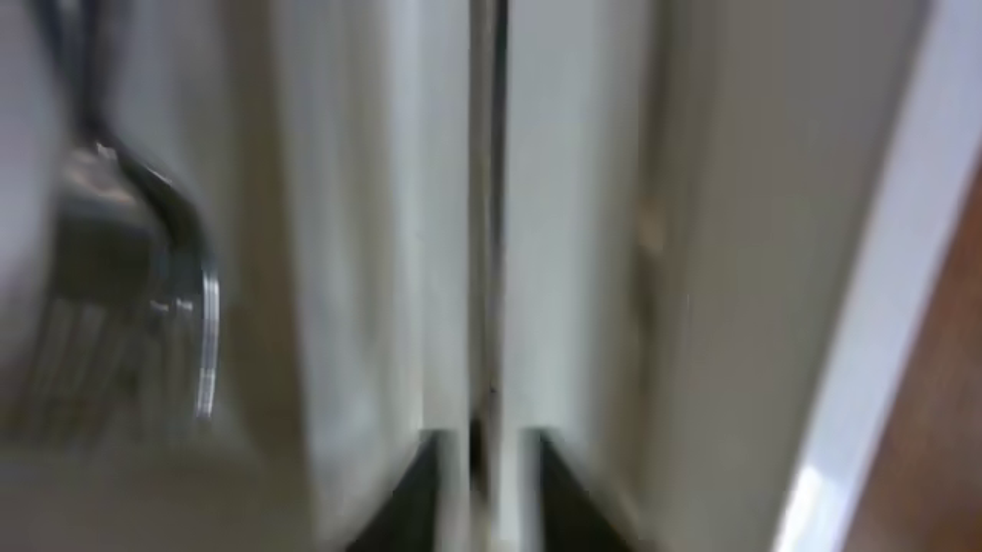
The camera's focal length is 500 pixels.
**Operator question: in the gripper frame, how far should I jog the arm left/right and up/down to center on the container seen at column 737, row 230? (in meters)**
right: 0.068 m and up: 0.024 m

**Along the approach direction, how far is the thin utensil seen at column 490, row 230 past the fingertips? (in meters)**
approx. 0.053 m

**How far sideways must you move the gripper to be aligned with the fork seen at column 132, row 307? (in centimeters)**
left: 9.1 cm

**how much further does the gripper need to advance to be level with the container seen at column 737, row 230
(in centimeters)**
approx. 5.7 cm

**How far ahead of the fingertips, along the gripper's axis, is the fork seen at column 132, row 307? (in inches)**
approx. 1.5 in

